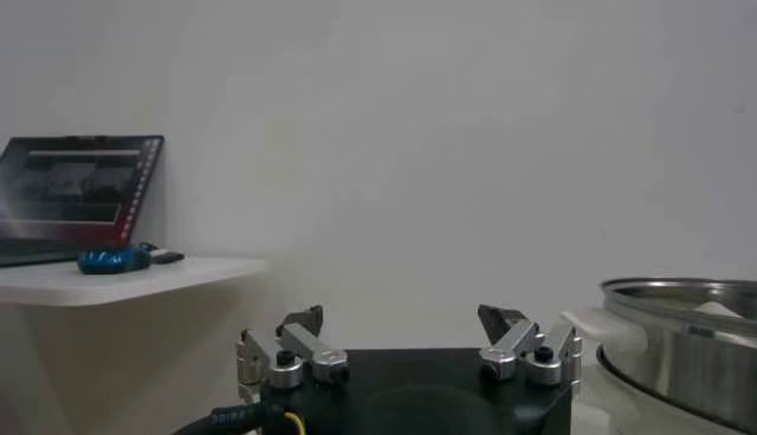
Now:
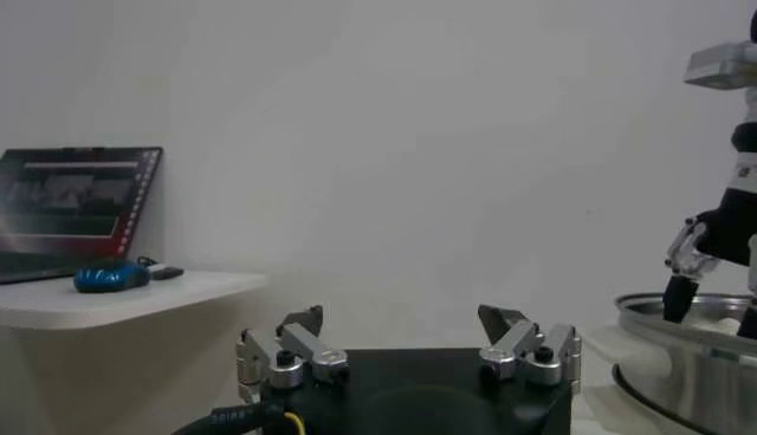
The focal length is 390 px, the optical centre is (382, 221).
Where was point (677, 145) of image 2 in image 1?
[670, 135]
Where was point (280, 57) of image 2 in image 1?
[280, 46]
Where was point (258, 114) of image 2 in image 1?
[257, 103]
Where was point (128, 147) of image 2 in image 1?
[130, 135]
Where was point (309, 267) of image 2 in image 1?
[307, 254]
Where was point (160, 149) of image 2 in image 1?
[161, 137]
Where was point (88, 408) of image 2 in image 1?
[92, 390]
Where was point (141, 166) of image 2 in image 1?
[143, 154]
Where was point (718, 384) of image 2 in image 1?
[691, 359]
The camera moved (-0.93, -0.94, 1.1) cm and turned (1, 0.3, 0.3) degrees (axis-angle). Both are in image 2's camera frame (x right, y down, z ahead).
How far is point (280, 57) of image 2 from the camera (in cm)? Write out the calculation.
Match in image 1: (280, 46)
Lens distortion: small
Without the rotation = (280, 46) rotated by (-1, -0.3, -0.3) degrees = (278, 54)
Disparity in y = 54 − 57 = -3 px, too small to triangulate
Depth ≈ 72.1 cm
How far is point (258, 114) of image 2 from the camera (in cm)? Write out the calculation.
Match in image 1: (257, 103)
Lens distortion: small
Without the rotation = (257, 103) rotated by (-1, -0.3, -0.3) degrees = (255, 111)
Disparity in x = 255 − 258 = -3 px, too small to triangulate
Depth ≈ 72.6 cm
